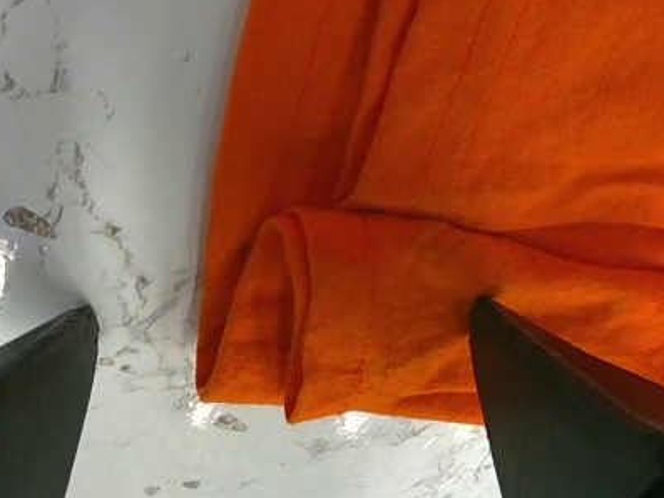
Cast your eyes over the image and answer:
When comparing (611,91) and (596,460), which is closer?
(596,460)

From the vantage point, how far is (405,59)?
113 mm

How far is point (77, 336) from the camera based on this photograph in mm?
133

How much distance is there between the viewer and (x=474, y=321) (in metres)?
0.146

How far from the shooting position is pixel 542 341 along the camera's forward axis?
118 millimetres

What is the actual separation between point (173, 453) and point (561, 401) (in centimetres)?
12.6

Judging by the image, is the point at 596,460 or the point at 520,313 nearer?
the point at 596,460

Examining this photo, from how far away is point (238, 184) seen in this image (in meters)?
0.127

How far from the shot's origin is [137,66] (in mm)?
110

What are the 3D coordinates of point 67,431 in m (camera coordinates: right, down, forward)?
(-0.052, 0.036, 0.127)

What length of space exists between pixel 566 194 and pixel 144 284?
93mm

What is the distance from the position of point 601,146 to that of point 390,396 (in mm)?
70

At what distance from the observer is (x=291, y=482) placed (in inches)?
8.42

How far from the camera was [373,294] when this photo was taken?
0.133 m

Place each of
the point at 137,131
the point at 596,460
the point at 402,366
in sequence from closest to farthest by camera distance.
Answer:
the point at 596,460
the point at 137,131
the point at 402,366

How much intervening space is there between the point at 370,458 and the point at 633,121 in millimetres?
131

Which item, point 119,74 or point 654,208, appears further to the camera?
point 654,208

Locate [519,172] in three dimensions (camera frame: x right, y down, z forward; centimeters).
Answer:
(3.7, -1.5, 13.2)

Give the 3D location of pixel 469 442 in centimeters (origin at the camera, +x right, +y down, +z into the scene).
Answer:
(4.4, 6.2, 21.6)

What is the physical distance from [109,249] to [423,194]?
66mm

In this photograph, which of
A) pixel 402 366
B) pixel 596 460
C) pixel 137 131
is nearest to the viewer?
pixel 596 460

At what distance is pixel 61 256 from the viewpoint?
0.442 ft
